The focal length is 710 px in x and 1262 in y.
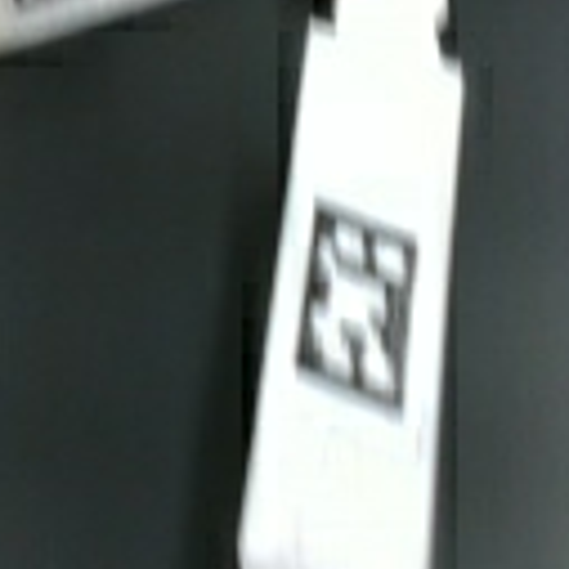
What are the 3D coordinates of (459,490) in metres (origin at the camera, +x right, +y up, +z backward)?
(0.037, -0.024, -0.152)

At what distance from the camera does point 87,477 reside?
153 mm

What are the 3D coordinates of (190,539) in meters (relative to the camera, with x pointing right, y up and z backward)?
(-0.020, -0.030, -0.150)

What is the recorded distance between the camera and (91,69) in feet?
0.58

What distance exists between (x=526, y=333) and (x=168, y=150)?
0.09m

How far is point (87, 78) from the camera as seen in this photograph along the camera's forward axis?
0.577 feet

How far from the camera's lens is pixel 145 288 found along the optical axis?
0.16 meters

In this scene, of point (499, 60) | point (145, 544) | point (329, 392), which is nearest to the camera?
point (329, 392)

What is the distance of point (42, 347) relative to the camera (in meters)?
0.16

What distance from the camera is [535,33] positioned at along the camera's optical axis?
0.579 ft

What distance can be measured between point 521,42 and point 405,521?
0.288ft

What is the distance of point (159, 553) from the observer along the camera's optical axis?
149 millimetres

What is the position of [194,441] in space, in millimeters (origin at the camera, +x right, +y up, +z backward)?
(-20, -19, -155)

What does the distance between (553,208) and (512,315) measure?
0.02 m

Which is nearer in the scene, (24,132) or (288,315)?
(288,315)

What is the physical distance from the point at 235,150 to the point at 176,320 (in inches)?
1.10

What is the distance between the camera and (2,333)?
6.33 inches

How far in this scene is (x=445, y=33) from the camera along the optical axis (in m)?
0.18

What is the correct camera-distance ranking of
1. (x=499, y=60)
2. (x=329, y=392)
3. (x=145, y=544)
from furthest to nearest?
(x=499, y=60) > (x=145, y=544) > (x=329, y=392)

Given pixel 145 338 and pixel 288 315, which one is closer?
pixel 288 315

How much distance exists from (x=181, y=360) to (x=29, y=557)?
4.0 centimetres

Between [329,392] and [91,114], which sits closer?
[329,392]

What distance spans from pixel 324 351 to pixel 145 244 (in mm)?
57
